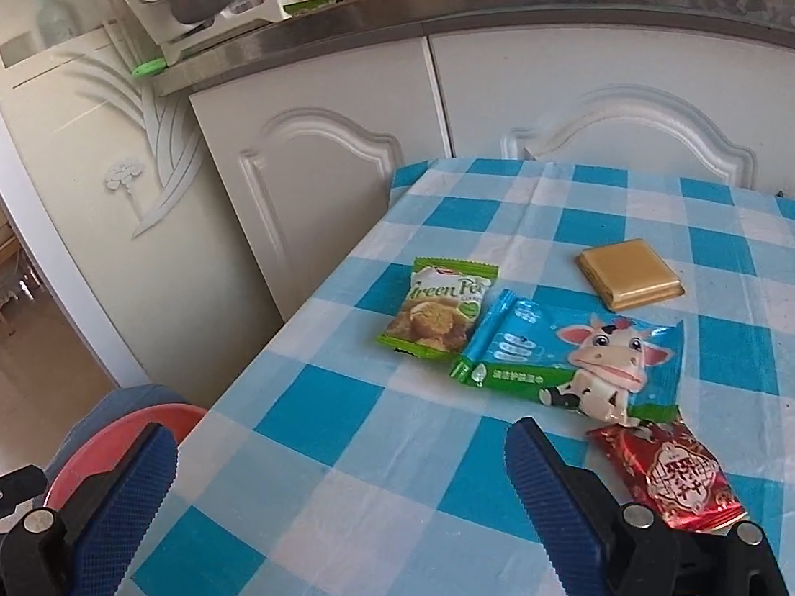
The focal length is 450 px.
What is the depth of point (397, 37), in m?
0.408
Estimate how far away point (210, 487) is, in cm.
21.5
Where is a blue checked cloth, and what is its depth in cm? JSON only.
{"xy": [340, 587], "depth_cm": 15.9}
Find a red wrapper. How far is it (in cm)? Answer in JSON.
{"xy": [672, 474], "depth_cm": 13.4}
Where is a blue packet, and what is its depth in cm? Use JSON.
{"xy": [608, 367], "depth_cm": 18.0}
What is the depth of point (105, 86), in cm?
56.9
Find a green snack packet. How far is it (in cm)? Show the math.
Pixel: (440, 312)
Edges: (408, 291), (475, 321)
Size in pixels = √((475 - 408)² + (321 - 291)²) = 73 px
True size ≈ 4.4 cm
Depth = focal length · true size / size in pixels = 450 · 4.4 / 73 = 27.1 cm
